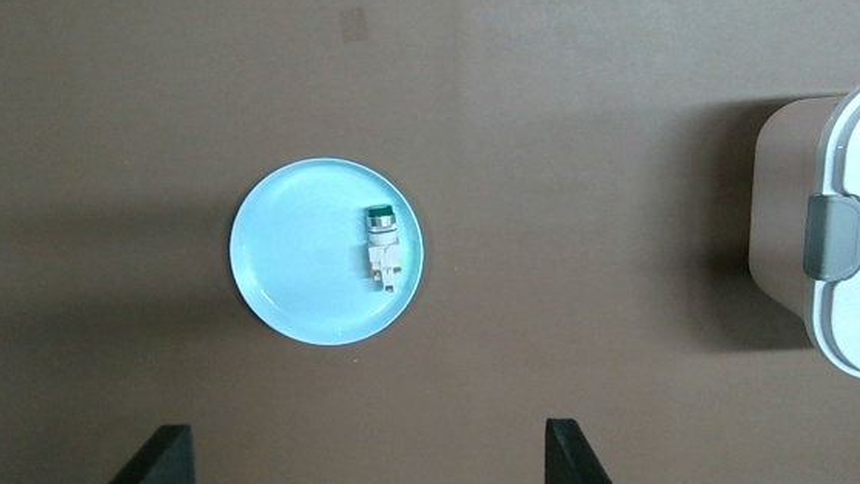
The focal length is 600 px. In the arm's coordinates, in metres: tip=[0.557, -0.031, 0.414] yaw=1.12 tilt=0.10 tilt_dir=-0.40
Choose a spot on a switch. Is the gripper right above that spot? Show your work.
Switch: pixel (382, 247)
Going straight down, the gripper lands at: (396, 193)
Gap right in the picture ≈ -0.014 m
Gap up in the picture ≈ -0.047 m
Picture right, in the arm's axes = (cos(yaw), sin(yaw)) = (cos(1.12), sin(1.12)) = (0.436, 0.900)
Picture up, in the arm's axes = (-sin(yaw), cos(yaw)) = (-0.900, 0.436)
Move = gap right × picture right + gap up × picture up = -0.014 × (0.436, 0.900) + (-0.047) × (-0.900, 0.436) = (0.036, -0.033) m
New position = tip + move = (0.557, -0.031) + (0.036, -0.033) = (0.593, -0.064) m
Distance to move = √(0.036² + (-0.033)²) = 0.049 m
Lined up (within 0.02 m)? 0.049 ≥ 0.02, so no
